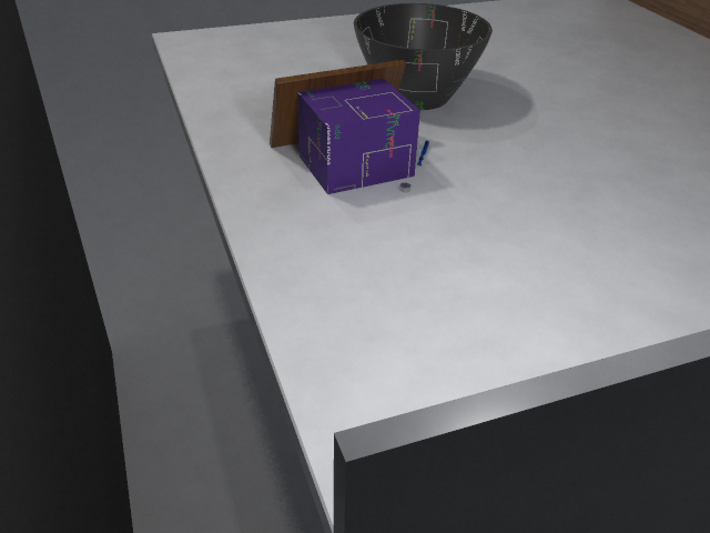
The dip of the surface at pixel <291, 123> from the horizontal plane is 69°.
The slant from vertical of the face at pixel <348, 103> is 90°.
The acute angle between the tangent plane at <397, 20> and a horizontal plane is 70°.
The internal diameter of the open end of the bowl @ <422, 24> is 8 in.
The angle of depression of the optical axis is 38°.
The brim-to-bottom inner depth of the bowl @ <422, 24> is 4 in.
